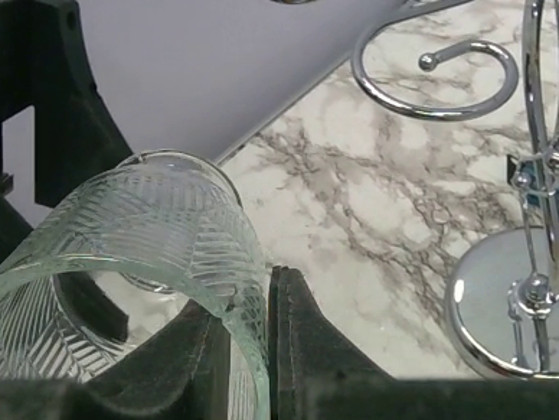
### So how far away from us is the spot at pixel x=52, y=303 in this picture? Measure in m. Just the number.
0.16

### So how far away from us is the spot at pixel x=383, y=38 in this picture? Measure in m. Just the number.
0.74

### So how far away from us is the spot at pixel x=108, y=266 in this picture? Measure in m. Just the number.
0.11

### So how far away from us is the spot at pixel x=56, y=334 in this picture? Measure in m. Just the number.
0.16

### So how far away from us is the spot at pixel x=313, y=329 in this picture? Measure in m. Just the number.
0.10

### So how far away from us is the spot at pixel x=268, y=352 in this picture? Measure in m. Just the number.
0.12

